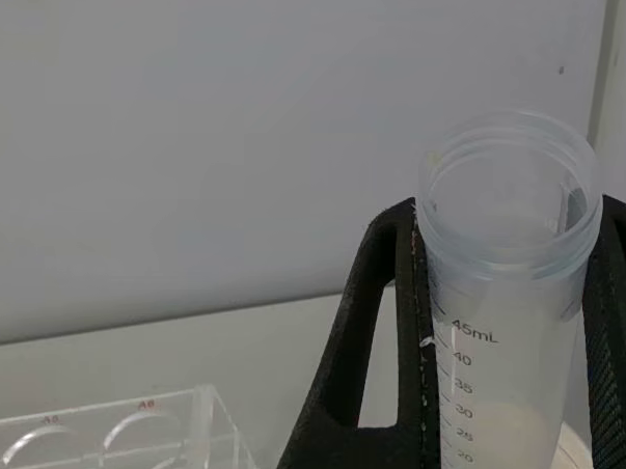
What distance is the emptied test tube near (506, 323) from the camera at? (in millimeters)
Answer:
Seen from the camera, the emptied test tube near (506, 323) lies at a depth of 145 millimetres.
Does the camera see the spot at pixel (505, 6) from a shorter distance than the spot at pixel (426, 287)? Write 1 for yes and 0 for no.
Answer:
0
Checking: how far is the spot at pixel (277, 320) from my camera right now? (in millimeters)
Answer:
The spot at pixel (277, 320) is at a depth of 389 millimetres.
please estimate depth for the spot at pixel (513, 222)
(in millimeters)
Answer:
The spot at pixel (513, 222) lies at roughly 159 millimetres from the camera.
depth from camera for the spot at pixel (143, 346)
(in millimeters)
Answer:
The spot at pixel (143, 346) lies at roughly 391 millimetres from the camera.
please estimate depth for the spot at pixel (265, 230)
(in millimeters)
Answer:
The spot at pixel (265, 230) is at a depth of 370 millimetres.
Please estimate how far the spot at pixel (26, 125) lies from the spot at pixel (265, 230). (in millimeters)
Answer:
Going straight from the spot at pixel (26, 125) to the spot at pixel (265, 230) covers 118 millimetres.
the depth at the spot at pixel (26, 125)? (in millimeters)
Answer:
From where the picture was taken, the spot at pixel (26, 125) is about 323 millimetres away.
